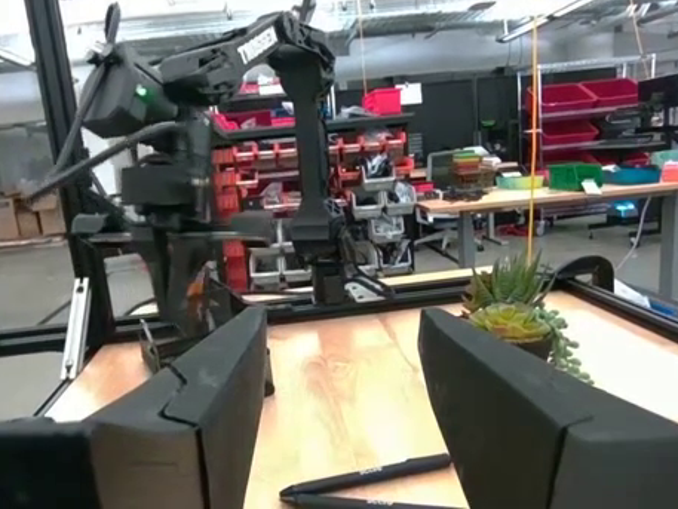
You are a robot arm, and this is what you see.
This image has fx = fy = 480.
### What move do the gripper fingers need, in their own frame, to reach the black pen @ (x=420, y=465), in mm? Positive means right and down and forward.
(87, 240, 197)

### how much further does the gripper need to advance to be level with the potted plant @ (x=506, y=310)
Report lengths in mm.
330

### Relative to the gripper, how far over to the left or right is the potted plant @ (x=506, y=310), in mm? Count right as positive.
198

